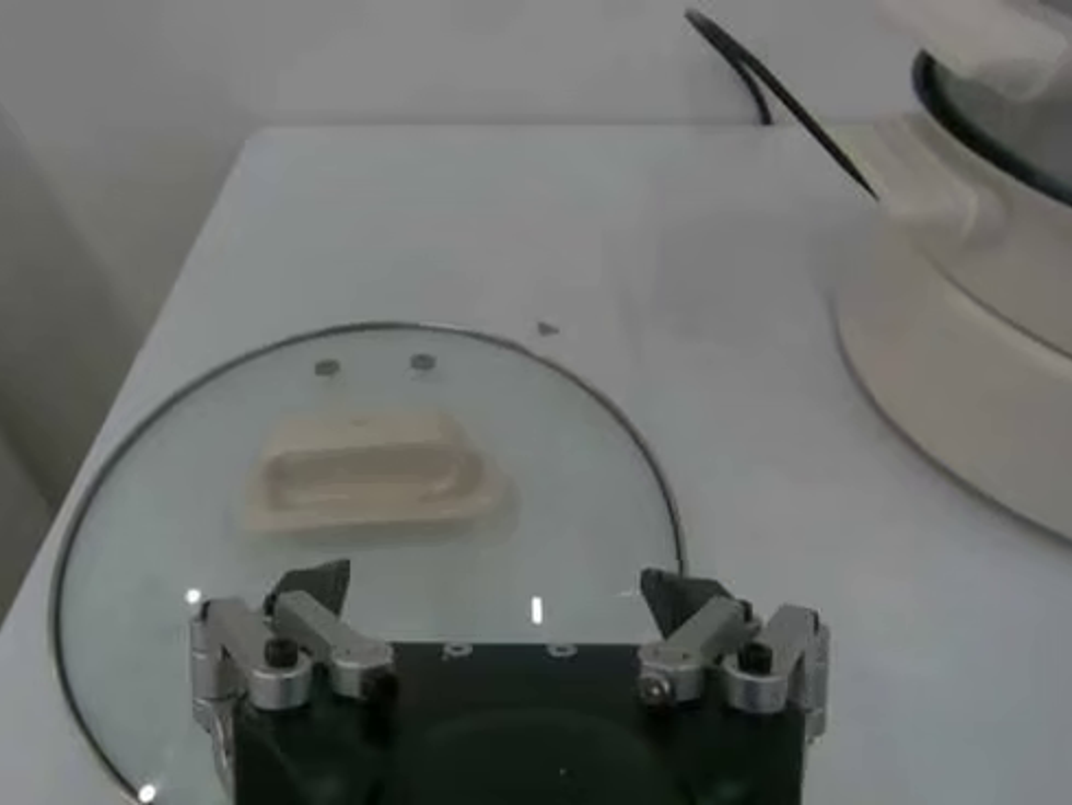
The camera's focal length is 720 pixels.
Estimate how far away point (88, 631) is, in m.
0.302
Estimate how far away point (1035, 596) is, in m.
0.314
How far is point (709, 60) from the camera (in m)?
0.589
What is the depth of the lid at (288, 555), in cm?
33.4
